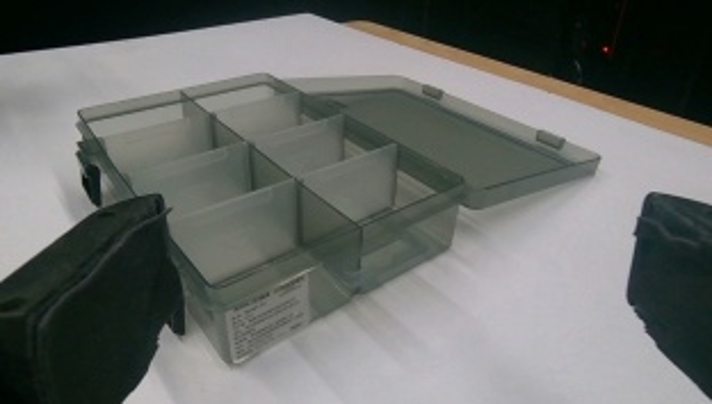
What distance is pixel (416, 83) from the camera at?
~441mm
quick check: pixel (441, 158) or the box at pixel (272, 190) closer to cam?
the box at pixel (272, 190)
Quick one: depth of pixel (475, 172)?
~317mm
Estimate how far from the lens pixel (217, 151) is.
~254mm
